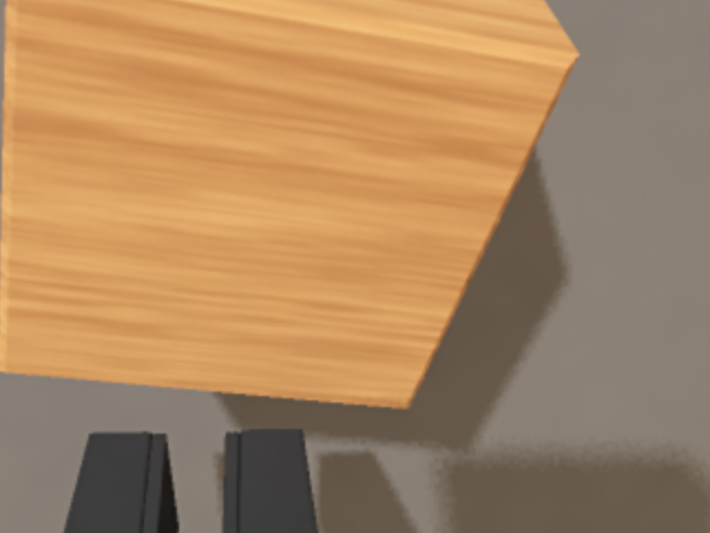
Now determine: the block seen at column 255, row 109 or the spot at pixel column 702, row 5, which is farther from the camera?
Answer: the spot at pixel column 702, row 5
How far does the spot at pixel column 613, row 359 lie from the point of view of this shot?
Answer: about 16.8 centimeters
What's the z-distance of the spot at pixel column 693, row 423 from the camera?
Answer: about 18.5 centimeters
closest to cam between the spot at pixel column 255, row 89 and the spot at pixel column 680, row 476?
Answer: the spot at pixel column 255, row 89
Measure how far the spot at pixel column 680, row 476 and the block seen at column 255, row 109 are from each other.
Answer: about 15.7 centimeters
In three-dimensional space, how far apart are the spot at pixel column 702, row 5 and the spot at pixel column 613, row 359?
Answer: about 6.9 centimeters
